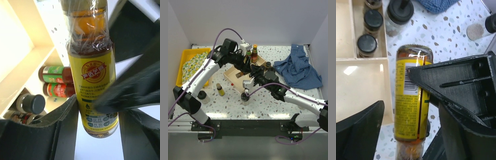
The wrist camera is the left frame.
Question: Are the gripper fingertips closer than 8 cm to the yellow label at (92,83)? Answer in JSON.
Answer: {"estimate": true}

